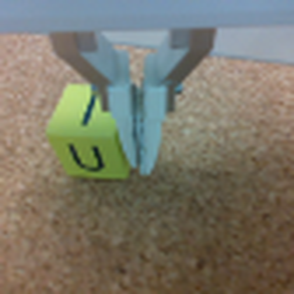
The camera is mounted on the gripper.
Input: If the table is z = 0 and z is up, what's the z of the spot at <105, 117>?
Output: Its height is 3.9 centimeters.
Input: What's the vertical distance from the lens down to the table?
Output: The camera is at 16.5 centimeters.
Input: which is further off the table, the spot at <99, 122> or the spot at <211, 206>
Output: It's the spot at <99, 122>.
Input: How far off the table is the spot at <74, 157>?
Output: Its height is 1.9 centimeters.
